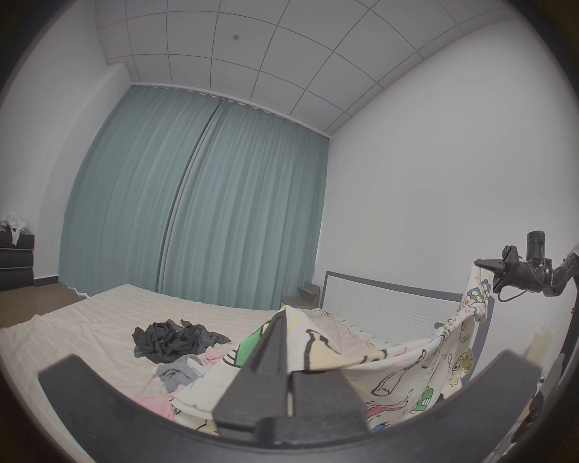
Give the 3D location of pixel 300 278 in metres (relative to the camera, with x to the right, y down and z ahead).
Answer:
(0.135, 0.586, 1.924)

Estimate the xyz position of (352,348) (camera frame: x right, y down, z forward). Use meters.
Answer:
(0.339, 0.633, 0.687)

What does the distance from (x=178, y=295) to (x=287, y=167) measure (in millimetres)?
1967

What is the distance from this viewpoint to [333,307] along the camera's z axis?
1.416 m

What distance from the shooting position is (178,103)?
4.697 feet

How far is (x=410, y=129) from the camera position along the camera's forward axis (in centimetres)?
95.3

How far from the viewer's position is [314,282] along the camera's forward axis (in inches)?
74.49

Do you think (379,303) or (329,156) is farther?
(329,156)

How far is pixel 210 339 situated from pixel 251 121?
7.750ft

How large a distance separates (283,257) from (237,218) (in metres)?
0.684

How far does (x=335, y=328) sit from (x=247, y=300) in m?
1.017

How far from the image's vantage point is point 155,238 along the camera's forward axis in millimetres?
1287

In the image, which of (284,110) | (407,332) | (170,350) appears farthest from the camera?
(284,110)

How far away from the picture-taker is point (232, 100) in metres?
1.719

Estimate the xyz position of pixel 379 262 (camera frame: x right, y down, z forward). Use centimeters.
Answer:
(69.5, 24.1, 110.3)

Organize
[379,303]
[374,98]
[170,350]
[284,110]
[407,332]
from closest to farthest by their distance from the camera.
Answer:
[170,350], [407,332], [379,303], [374,98], [284,110]

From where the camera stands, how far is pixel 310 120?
204.2 centimetres

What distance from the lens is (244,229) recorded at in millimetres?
1662

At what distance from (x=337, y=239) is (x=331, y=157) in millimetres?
1289

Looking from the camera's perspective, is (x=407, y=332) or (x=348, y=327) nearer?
(x=407, y=332)

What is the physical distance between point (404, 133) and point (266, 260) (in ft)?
6.096

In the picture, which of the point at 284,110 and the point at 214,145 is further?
the point at 284,110

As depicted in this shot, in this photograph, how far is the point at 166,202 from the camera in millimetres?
1355
